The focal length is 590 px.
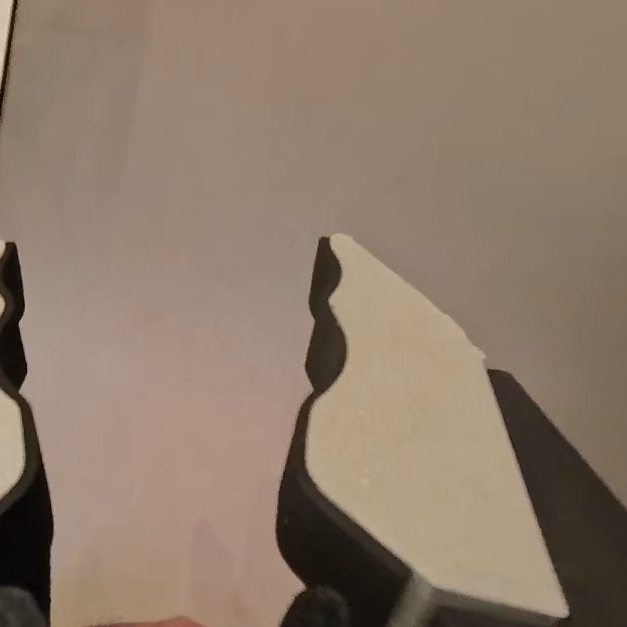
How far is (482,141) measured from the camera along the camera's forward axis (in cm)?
21.2

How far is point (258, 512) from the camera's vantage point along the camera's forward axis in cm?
24.4

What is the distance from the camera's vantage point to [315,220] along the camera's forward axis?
237 mm

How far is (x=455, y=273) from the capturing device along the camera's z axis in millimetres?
214

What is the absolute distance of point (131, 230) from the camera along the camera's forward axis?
10.94 inches
